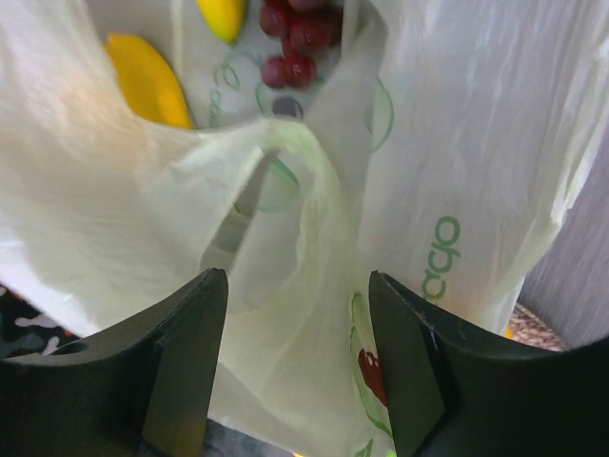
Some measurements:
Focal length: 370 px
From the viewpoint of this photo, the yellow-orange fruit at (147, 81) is 25.5 cm away.
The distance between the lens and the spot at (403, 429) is 9.6 cm.
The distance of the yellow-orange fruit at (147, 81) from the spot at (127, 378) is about 24.4 cm.
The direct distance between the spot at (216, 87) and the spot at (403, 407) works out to 23.6 cm.
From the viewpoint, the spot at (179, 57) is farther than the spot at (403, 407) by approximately 16.3 cm.
